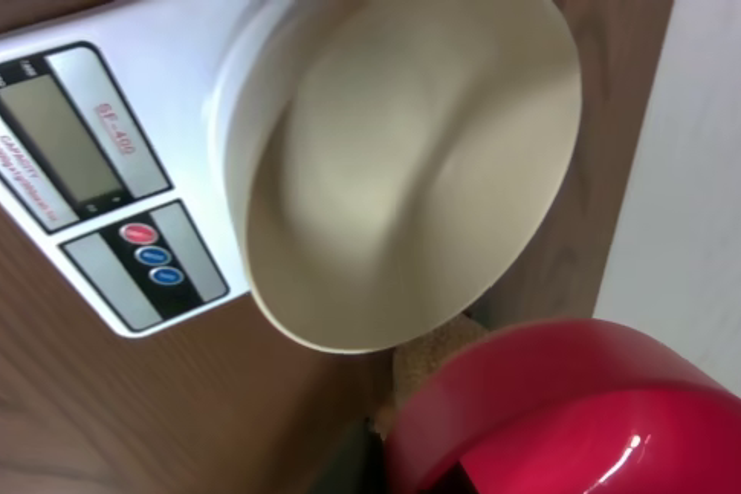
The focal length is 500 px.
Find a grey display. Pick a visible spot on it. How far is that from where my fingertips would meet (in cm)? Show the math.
Where the fingertips would meet: pixel (391, 451), depth: about 9.5 cm
Grey display: pixel (45, 144), depth: about 19.0 cm
Ahead = object depth - fingertip depth = 19.0 - 9.5 = 9.5 cm
Right of the fingertips: about -13.5 cm
Down from the fingertips: about -8.4 cm
Distance = sqrt(ahead^2 + right^2 + down^2) = sqrt(9.5^2 + (-13.5)^2 + (-8.4)^2) = 18.5 cm
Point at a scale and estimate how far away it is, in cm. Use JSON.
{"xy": [148, 69], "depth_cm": 19.1}
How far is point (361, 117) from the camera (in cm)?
24.1
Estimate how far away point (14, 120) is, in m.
0.181
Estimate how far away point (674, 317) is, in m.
0.570
